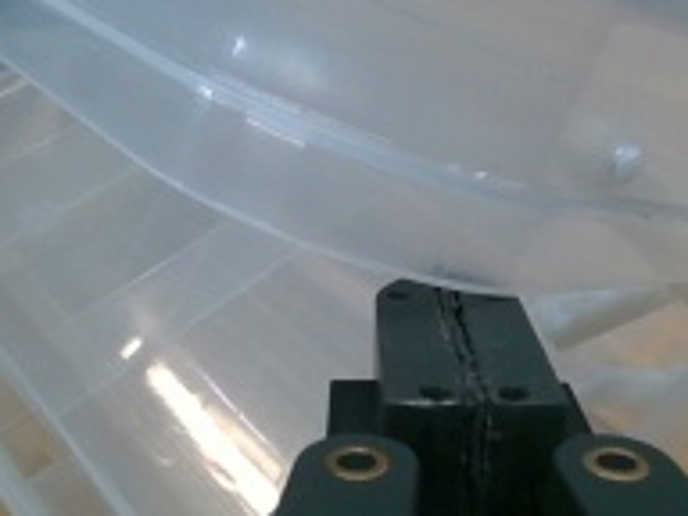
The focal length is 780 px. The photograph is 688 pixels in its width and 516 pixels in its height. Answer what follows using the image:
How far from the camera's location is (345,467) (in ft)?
0.24

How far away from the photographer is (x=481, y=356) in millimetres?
89

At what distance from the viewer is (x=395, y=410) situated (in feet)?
0.26

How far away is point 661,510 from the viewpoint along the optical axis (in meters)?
0.06

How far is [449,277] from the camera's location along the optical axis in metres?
0.12
